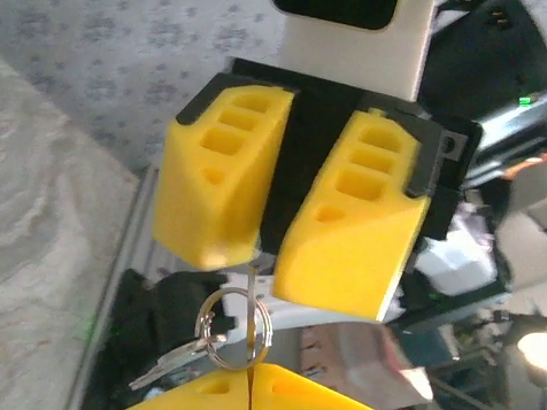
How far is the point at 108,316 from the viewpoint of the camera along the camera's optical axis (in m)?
0.50

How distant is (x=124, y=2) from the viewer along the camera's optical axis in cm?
55.8

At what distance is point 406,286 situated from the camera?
0.44 meters

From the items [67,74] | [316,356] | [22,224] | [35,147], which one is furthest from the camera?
[316,356]

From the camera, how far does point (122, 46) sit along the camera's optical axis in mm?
591

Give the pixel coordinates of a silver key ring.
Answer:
(235, 331)

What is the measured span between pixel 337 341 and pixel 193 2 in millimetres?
642

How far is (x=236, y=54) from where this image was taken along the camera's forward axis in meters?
0.61

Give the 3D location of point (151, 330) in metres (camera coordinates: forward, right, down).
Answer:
(0.442, -0.124, 0.126)

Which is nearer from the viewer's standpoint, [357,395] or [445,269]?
[445,269]

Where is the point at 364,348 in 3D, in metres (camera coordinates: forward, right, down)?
(0.860, 0.172, 0.272)

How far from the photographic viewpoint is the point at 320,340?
879 mm

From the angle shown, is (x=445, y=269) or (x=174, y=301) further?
(x=174, y=301)

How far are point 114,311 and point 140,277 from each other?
0.07 meters

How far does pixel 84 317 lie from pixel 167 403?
458 millimetres

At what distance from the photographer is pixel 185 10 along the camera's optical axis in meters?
0.57

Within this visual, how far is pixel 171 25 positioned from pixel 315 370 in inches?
25.48

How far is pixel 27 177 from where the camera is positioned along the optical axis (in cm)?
49.2
